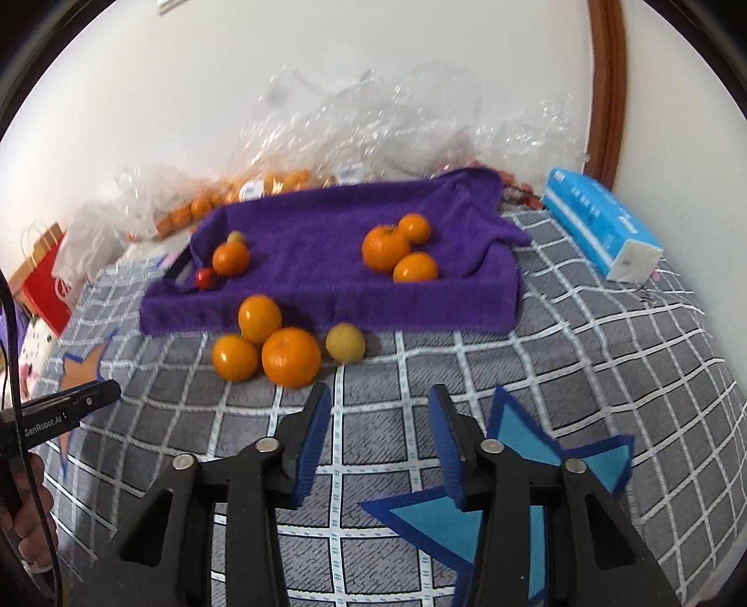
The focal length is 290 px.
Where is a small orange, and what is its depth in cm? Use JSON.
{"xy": [292, 355], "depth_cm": 17.2}
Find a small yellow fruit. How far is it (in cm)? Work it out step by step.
Location: (346, 344)
Edges: (345, 323), (345, 363)
Apparent size = 363 − 323 = 40 px
Physical size ≈ 2.7 cm
Distance = focal length × physical size ÷ apparent size = 290 × 2.7 ÷ 40 = 19.6 cm
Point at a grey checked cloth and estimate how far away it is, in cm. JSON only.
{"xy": [600, 359], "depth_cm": 16.7}
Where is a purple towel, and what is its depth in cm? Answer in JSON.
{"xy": [304, 239], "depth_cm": 30.9}
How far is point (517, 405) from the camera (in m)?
0.158
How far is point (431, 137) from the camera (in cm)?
30.6
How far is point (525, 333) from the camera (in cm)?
19.4
